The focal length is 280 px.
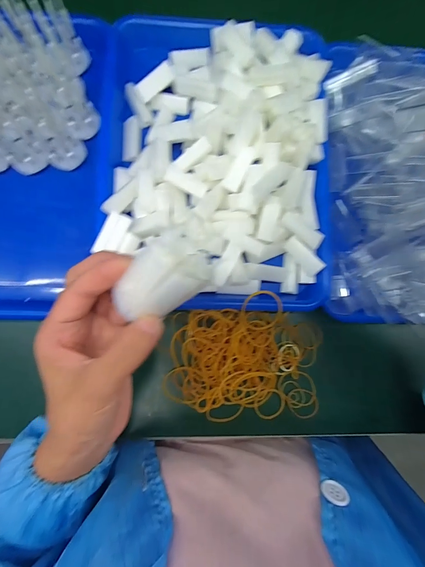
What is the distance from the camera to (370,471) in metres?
0.309

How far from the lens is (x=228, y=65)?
305 mm

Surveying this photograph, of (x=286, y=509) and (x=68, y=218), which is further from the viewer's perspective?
(x=68, y=218)

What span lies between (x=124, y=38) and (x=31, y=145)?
16.2cm

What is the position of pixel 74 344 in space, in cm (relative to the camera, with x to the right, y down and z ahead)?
(-9.2, 4.1, 18.7)

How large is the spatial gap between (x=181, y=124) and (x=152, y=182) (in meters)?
0.074

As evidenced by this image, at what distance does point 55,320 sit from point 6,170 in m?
0.232

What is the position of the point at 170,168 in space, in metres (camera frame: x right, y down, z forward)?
(-0.045, -0.122, 0.299)

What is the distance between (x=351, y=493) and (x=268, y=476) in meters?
0.064

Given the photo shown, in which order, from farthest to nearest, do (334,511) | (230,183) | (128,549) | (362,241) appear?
1. (362,241)
2. (230,183)
3. (334,511)
4. (128,549)

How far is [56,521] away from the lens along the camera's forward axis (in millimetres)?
221

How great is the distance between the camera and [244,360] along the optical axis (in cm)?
29.4

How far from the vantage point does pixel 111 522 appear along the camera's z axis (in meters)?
0.191

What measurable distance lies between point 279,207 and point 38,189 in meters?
0.272

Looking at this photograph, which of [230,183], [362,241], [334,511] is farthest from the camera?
[362,241]

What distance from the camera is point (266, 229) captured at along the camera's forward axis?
0.958 ft

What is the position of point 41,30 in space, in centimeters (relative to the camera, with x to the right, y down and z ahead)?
(-17.3, -25.6, 28.4)

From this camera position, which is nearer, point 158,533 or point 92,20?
point 158,533

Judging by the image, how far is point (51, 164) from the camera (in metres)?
0.311

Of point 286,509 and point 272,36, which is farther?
point 272,36

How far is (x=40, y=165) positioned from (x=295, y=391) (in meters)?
0.378

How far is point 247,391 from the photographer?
1.015 ft

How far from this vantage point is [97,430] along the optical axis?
0.593ft
